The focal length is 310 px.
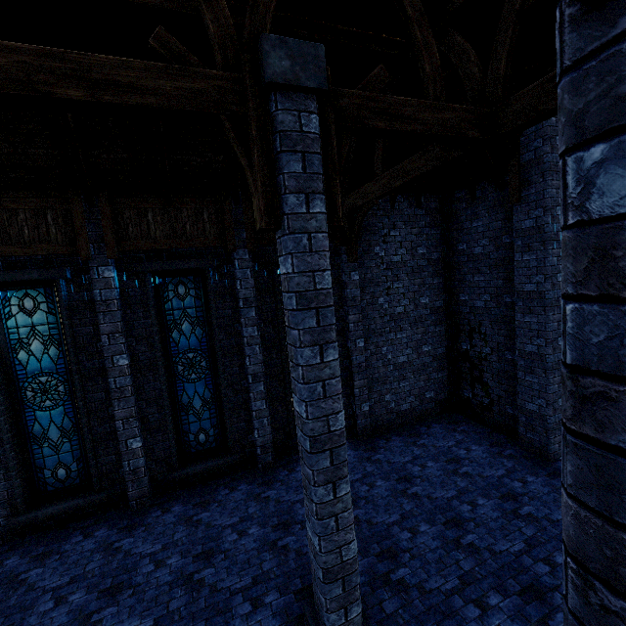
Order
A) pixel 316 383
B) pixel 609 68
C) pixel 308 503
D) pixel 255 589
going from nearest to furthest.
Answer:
pixel 609 68 < pixel 316 383 < pixel 308 503 < pixel 255 589

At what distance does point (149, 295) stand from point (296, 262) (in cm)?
525

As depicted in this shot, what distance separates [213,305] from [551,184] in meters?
8.14

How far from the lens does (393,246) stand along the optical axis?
936 centimetres

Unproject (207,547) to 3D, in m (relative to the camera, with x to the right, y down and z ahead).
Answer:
(-2.02, 4.51, 6.02)

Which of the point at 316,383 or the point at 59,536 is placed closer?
the point at 316,383

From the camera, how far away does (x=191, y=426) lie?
8039mm

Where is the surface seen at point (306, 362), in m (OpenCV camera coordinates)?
(-0.07, 0.54, 3.43)

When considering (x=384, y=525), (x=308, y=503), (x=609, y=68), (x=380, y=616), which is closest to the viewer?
(x=609, y=68)

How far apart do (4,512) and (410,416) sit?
33.6 feet

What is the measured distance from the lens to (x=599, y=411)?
0.86 meters

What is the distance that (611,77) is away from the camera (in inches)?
29.5

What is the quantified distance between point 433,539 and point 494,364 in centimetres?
516

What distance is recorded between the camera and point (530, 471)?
7.28 metres

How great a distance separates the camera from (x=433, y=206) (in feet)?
32.1

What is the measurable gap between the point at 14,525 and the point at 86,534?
4.71 feet

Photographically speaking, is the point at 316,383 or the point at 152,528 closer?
the point at 316,383

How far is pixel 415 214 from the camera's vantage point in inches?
376

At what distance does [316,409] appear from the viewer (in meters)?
3.50

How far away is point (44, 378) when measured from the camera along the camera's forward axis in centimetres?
686

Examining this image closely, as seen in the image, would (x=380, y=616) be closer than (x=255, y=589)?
Yes

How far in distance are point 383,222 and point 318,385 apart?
22.8 ft

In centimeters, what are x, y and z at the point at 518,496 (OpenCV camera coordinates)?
(432, 385, 657)
